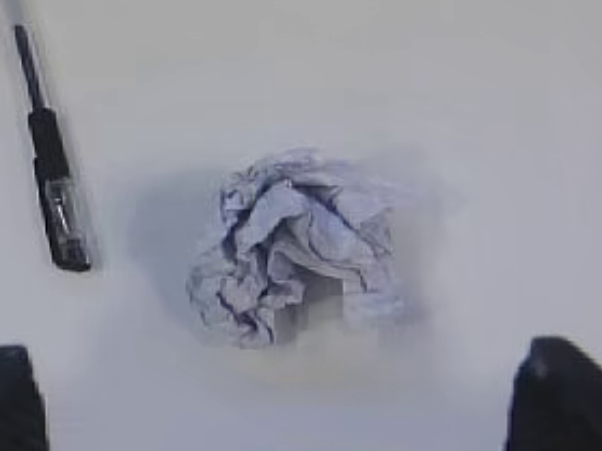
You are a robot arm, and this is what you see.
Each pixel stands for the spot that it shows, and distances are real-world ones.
| the spot at pixel (219, 59) to the spot at pixel (525, 98) dist | 0.116 metres. |
| the spot at pixel (270, 119) camera depth | 0.393 metres. |
| distance camera to the spot at pixel (48, 117) | 0.397 metres. |
| depth of the spot at pixel (341, 303) | 0.364 metres. |
| estimated 3D distance, the spot at pixel (236, 3) to the spot at pixel (454, 359) | 0.163 metres. |
